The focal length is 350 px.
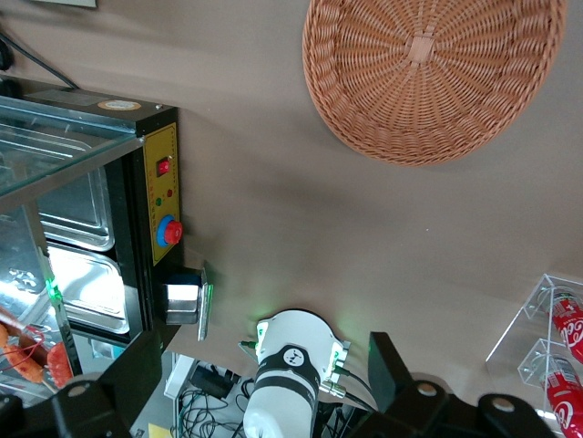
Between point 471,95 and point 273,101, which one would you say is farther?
point 273,101

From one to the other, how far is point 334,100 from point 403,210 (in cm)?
21.6

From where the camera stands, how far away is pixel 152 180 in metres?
0.55

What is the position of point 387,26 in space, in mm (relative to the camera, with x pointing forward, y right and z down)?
(459, 122, -257)

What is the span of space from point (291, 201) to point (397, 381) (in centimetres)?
52.0

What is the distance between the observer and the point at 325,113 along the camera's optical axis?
1.581ft

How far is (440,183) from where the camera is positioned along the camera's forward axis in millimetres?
553

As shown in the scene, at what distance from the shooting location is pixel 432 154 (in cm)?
48.7

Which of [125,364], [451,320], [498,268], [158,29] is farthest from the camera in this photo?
[451,320]

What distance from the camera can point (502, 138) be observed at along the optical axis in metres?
0.50

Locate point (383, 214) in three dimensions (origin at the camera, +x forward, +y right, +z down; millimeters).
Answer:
(599, 151, -15)

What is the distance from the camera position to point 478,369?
709mm

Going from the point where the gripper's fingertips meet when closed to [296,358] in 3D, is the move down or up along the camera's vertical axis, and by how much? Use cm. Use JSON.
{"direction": "down", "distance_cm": 18.6}

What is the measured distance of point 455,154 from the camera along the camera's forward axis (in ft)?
1.55

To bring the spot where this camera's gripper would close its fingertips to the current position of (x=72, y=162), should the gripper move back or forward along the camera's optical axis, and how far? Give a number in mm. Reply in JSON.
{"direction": "forward", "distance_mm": 220}

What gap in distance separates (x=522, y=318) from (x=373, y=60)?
51.7cm

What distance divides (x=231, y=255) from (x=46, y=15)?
19.64 inches

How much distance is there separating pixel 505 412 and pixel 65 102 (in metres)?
0.63

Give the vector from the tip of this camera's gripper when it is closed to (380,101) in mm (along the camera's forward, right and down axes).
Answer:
(336, 135, -225)

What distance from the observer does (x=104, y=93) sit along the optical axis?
60.2cm

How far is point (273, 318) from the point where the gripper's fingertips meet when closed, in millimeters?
587

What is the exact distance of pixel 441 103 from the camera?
48.7 cm

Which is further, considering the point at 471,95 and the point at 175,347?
the point at 175,347

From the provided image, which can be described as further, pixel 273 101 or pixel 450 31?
pixel 273 101

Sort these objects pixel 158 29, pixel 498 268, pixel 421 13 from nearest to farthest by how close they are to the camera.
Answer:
pixel 421 13 → pixel 158 29 → pixel 498 268

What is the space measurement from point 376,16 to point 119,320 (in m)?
0.70

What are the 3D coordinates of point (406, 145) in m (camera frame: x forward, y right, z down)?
(0.501, 0.160, -0.111)
